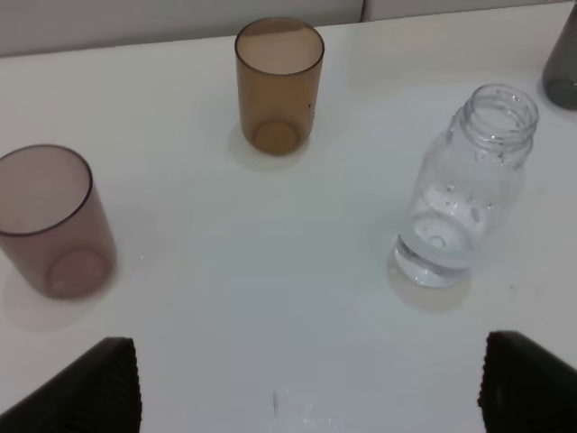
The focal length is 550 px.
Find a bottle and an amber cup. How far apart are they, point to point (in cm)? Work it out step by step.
Bottle: pixel (560, 74), depth ≈ 48.6 cm
Amber cup: pixel (279, 50), depth ≈ 43.4 cm
Difference across the image ≈ 24.5 cm
Depth difference = 48.6 − 43.4 = 5.2 cm
Distance = √(difference across the image² + depth difference²) = √(24.5² + 5.2²) = 25.0 cm
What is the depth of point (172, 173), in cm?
43.3
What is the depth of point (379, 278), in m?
0.382
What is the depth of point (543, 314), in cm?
37.0
